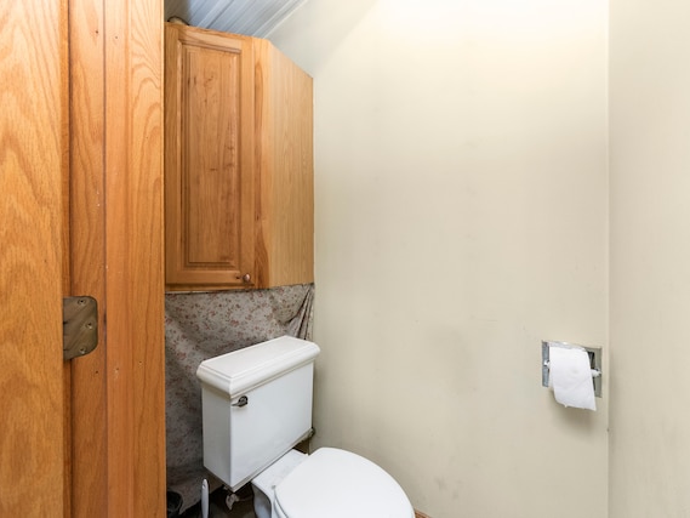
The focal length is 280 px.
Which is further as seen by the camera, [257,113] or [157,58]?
[257,113]

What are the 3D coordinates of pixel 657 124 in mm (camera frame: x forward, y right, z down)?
(497, 599, -257)

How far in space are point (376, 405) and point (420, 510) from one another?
40 centimetres

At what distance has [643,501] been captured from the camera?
55 centimetres

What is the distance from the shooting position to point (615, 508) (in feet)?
2.29

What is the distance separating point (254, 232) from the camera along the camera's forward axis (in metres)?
1.17

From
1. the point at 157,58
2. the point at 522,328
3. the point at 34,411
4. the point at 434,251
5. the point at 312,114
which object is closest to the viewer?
the point at 34,411

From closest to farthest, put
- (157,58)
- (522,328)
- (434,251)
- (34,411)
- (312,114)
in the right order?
(34,411), (157,58), (522,328), (434,251), (312,114)

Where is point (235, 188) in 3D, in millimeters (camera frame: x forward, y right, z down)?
(1153, -430, -281)

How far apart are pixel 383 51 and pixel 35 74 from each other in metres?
1.14

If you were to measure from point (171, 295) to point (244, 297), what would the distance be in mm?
258

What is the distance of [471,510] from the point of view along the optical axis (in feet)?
3.16

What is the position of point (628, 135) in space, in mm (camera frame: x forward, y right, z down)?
(624, 678, -294)

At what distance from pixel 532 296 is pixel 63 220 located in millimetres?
1094

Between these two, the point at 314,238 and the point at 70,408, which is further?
the point at 314,238

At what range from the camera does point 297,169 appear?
4.30 feet

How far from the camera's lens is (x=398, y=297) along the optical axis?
1.14 metres

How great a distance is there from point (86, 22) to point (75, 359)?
1.57 feet

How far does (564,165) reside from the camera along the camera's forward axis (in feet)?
2.63

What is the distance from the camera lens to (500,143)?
2.96ft

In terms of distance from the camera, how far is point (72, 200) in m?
0.42

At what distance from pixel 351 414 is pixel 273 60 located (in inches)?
61.6

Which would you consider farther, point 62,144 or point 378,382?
point 378,382
